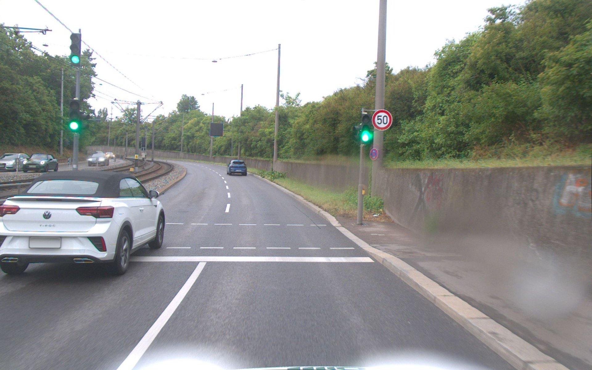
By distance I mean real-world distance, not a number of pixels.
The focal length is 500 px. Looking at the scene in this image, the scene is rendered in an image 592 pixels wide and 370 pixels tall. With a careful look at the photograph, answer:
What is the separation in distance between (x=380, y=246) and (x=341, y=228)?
329 cm

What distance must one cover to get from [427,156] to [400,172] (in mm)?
1143

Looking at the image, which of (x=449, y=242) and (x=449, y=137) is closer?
(x=449, y=242)

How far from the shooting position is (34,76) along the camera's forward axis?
73425mm

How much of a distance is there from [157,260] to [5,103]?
160 ft

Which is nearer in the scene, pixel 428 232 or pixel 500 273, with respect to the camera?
pixel 500 273

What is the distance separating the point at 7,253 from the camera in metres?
6.06

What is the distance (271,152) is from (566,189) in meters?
48.2

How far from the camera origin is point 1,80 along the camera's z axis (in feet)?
157

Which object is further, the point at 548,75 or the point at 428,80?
the point at 428,80

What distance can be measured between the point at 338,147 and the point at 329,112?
239cm

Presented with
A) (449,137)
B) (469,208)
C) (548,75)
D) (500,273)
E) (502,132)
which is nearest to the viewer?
(500,273)

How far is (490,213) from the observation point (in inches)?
368

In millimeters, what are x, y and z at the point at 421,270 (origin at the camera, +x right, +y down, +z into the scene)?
(1861, 1301, 7653)

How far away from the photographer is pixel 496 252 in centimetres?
894

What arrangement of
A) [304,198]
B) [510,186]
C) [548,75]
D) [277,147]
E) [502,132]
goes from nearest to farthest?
[510,186], [548,75], [502,132], [304,198], [277,147]

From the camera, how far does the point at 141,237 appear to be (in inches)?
331

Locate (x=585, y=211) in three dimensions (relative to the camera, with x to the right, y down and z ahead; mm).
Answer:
(3761, 377, 6579)

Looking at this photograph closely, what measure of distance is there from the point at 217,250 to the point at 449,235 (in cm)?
519

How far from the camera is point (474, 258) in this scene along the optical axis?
883 cm

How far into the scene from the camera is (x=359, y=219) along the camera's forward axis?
589 inches

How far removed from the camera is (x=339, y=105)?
2615 centimetres

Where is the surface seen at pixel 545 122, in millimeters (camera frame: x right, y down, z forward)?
(5562, -1295, 11328)
